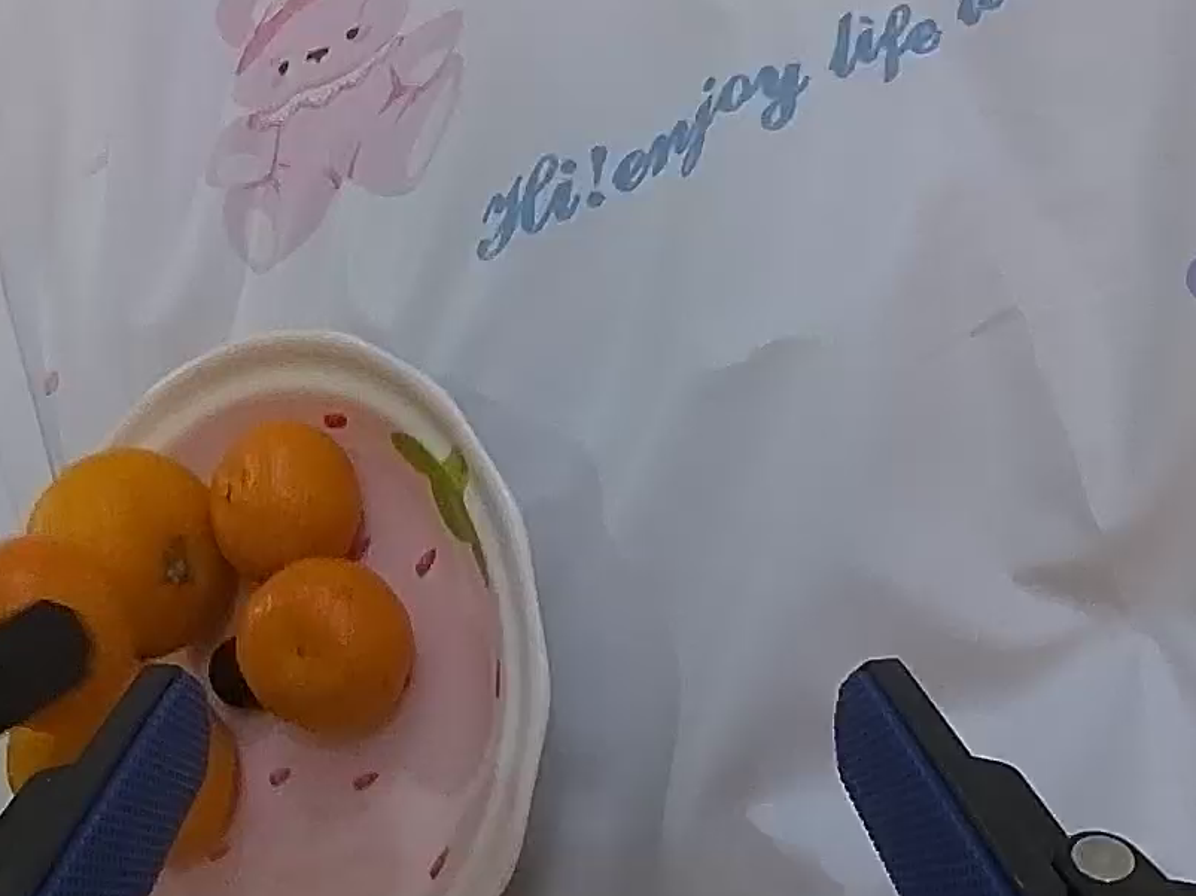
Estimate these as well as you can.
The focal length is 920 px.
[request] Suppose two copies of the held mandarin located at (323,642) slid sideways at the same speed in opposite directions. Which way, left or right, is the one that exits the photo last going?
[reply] right
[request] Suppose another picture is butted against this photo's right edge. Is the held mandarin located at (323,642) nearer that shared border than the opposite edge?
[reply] no
